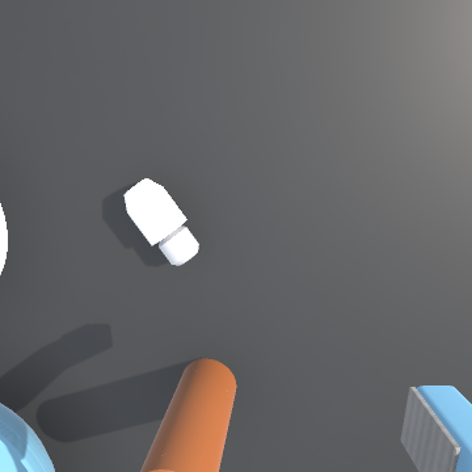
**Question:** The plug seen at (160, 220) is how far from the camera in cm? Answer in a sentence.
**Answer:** The camera sees the plug seen at (160, 220) at a depth of 17.4 cm.

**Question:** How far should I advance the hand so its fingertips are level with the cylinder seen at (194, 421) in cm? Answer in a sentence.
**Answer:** In the gripper's forward direction, the gap from the tips to the cylinder seen at (194, 421) measures 6.3 cm.

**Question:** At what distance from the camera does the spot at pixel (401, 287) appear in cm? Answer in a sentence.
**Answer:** Looking through the camera, the spot at pixel (401, 287) is about 17.7 cm away.

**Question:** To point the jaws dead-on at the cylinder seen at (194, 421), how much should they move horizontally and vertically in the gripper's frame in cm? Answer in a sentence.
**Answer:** Lining up the fingers on the cylinder seen at (194, 421) means moving them 0.8 cm to the right and 5.8 cm down.

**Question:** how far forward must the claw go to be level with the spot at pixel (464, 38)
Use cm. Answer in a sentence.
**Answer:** Depth-wise, along the approach, the spot at pixel (464, 38) lies in front of the fingers by 9.5 cm.

